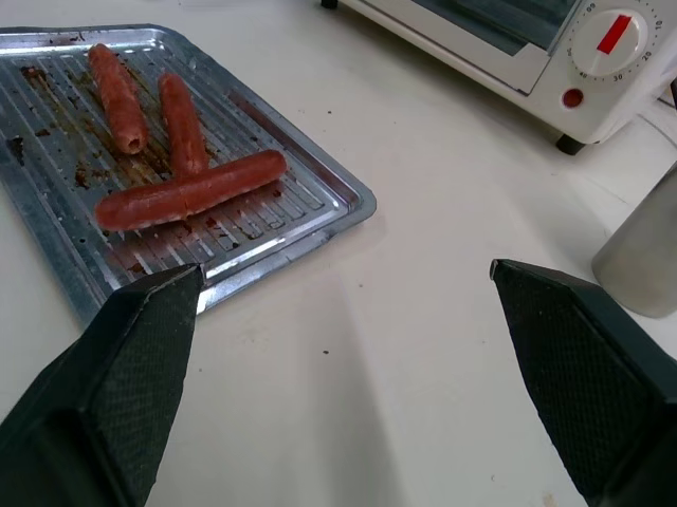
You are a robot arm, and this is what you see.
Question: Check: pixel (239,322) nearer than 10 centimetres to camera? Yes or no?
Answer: no

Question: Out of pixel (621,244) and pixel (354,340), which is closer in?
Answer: pixel (354,340)

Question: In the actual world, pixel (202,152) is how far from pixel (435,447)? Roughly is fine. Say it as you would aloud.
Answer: seventeen centimetres

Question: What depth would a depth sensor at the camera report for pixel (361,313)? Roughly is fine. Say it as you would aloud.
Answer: eighteen centimetres

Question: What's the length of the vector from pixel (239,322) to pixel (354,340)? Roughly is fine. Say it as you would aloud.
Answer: five centimetres

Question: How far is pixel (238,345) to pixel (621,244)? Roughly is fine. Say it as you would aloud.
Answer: twenty-one centimetres

